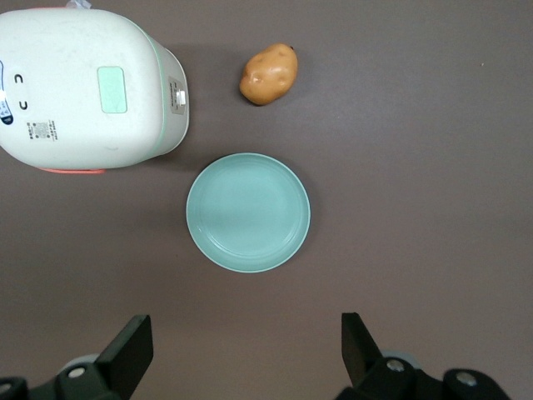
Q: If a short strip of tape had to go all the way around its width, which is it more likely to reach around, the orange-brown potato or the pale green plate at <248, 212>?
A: the orange-brown potato
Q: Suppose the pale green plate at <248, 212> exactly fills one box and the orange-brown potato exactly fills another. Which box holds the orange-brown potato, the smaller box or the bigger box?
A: the smaller box
